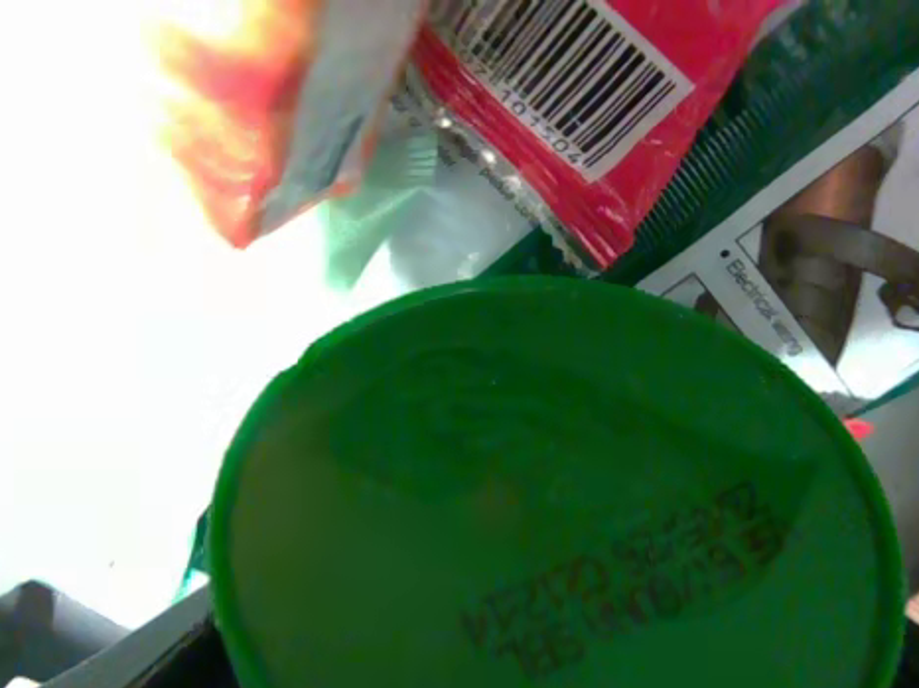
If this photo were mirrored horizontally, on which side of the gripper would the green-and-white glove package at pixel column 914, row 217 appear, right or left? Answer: left
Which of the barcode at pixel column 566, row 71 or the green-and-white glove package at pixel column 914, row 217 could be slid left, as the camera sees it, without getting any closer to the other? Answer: the barcode
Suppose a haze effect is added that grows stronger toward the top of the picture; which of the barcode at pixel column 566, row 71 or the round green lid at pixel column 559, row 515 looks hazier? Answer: the barcode
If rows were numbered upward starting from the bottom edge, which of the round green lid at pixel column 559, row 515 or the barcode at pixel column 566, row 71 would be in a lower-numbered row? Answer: the round green lid
